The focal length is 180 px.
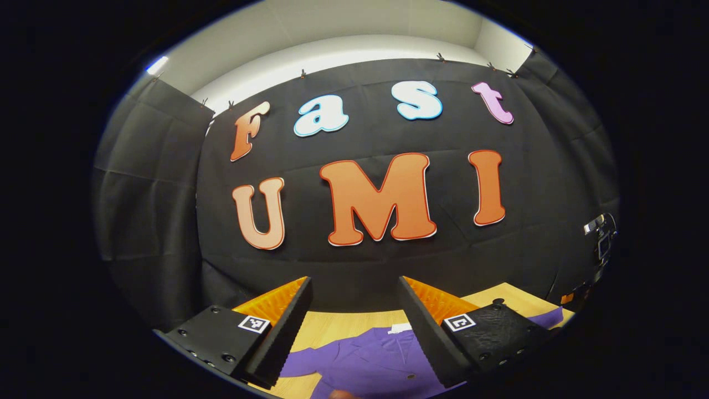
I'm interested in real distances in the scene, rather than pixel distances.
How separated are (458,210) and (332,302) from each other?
0.669 metres

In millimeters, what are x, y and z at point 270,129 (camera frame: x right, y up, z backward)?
(-409, 408, -729)

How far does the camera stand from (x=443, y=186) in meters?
0.570

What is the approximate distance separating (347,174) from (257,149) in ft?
1.605

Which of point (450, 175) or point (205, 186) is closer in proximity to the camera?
point (450, 175)

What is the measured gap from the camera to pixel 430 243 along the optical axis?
59.1 centimetres

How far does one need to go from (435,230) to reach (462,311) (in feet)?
1.808

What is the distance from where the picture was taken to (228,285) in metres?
0.730

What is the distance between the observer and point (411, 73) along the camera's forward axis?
1.979 feet

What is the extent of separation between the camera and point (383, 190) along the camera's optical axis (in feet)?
1.978

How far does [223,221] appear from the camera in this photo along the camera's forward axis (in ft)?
2.413

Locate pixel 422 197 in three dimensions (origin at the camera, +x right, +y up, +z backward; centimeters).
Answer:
(23.9, 2.4, -58.2)

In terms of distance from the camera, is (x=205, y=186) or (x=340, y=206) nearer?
(x=340, y=206)

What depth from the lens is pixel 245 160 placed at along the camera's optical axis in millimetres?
741

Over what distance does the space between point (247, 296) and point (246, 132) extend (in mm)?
1020

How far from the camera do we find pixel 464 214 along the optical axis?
56.4 centimetres

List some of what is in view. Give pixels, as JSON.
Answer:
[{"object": "stand", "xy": [601, 239]}]
